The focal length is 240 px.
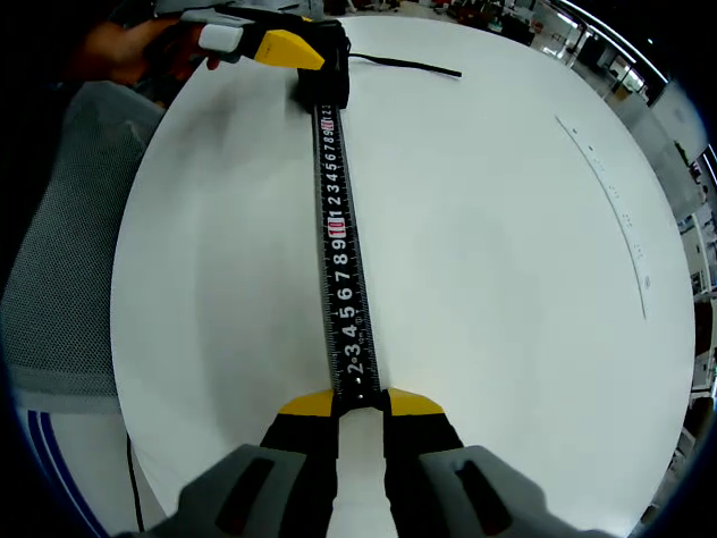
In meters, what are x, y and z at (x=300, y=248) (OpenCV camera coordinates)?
(-0.037, -0.013, 0.149)

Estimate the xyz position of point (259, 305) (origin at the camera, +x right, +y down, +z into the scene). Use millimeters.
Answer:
(-62, 22, 139)

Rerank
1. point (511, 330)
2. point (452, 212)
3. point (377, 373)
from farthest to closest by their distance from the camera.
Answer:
point (452, 212)
point (511, 330)
point (377, 373)

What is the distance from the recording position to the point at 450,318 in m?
0.134

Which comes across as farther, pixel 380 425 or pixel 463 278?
pixel 463 278

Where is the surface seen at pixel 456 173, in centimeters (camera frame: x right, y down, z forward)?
(7.5, -7.5, 16.3)

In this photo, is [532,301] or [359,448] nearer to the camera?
[359,448]

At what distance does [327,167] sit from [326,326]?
10.2 cm

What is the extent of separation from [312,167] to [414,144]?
0.083m

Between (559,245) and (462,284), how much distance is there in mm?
106

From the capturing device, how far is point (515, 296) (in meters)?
0.135

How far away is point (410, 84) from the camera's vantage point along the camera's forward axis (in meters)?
0.202

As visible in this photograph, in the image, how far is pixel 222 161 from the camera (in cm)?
17.6

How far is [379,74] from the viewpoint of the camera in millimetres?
210

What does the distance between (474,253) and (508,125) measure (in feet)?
0.568

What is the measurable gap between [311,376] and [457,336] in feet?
0.293

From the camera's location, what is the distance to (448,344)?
0.424 feet

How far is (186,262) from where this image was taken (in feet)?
0.488

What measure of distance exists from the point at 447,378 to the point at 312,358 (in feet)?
0.263

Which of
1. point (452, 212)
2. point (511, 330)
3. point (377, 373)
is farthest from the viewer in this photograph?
point (452, 212)

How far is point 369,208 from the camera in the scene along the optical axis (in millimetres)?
155

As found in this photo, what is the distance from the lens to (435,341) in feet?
0.427
